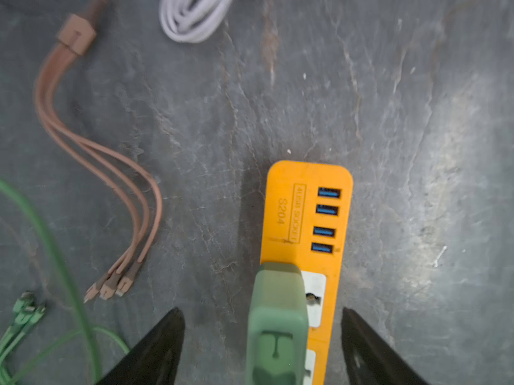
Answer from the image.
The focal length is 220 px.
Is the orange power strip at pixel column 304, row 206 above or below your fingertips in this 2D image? In the 2D image, the orange power strip at pixel column 304, row 206 is above the fingertips.
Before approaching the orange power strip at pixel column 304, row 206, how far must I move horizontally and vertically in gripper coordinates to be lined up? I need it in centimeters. Shift 2.5cm right and 2.6cm up.
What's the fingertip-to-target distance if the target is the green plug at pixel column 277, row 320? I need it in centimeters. That's about 0.8cm.
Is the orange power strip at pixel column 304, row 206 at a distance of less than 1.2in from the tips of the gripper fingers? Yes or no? No.
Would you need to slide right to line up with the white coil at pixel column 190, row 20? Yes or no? No.
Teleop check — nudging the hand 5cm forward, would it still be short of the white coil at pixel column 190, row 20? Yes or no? Yes.
